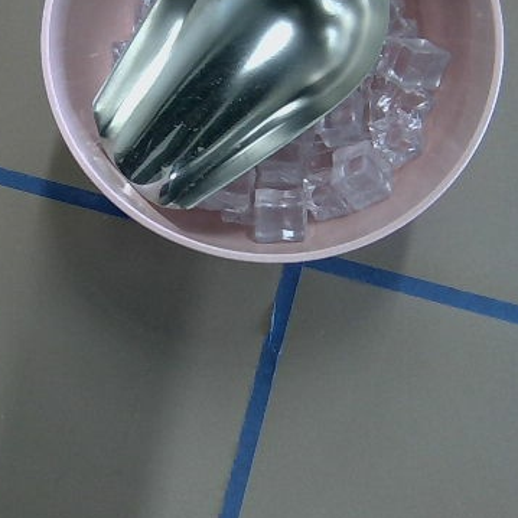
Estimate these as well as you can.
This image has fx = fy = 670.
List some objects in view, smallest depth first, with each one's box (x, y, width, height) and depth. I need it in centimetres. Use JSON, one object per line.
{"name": "clear ice cube", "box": [332, 140, 60, 71], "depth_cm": 32.4}
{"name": "clear ice cube", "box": [253, 188, 54, 54], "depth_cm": 32.5}
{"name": "clear ice cube", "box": [198, 170, 57, 52], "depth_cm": 32.6}
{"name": "clear ice cube", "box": [378, 36, 72, 53], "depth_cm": 32.7}
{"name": "clear ice cube", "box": [369, 110, 55, 59], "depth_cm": 32.7}
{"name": "clear ice cube", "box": [255, 134, 58, 55], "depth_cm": 32.9}
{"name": "clear ice cube", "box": [306, 167, 46, 54], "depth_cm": 33.0}
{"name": "clear ice cube", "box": [304, 133, 28, 44], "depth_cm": 33.0}
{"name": "clear ice cube", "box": [316, 87, 52, 62], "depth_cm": 33.1}
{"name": "clear ice cube", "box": [365, 76, 68, 47], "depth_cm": 33.3}

